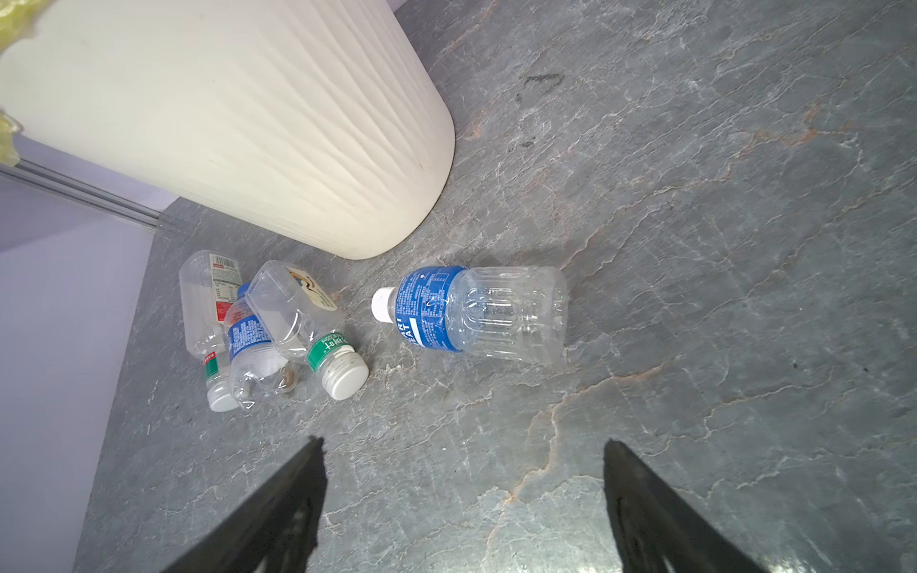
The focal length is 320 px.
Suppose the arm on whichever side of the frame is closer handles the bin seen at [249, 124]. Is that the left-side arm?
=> yes
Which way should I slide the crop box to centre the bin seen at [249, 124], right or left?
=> left
